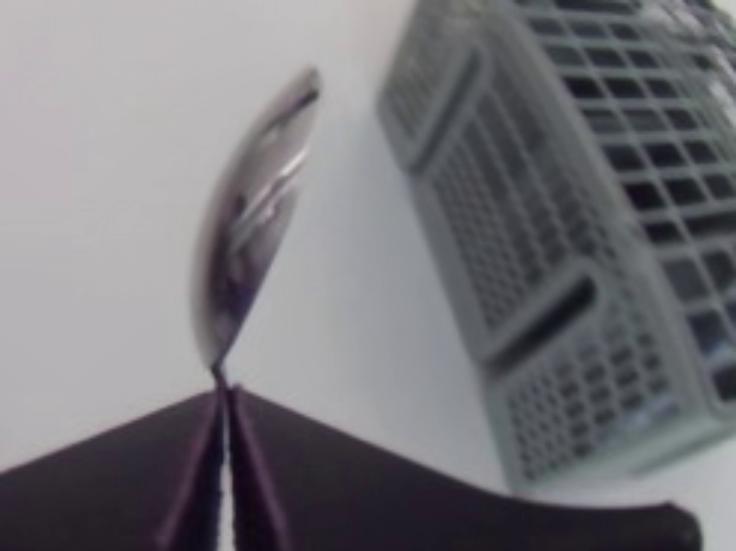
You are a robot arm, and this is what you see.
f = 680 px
camera range gap the point at (x=567, y=269) over the point at (x=686, y=311): 4.0 cm
deeper object, the point at (x=460, y=72) vs the point at (x=168, y=49): the point at (x=168, y=49)
the point at (x=129, y=198) depth estimate: 28.1 cm
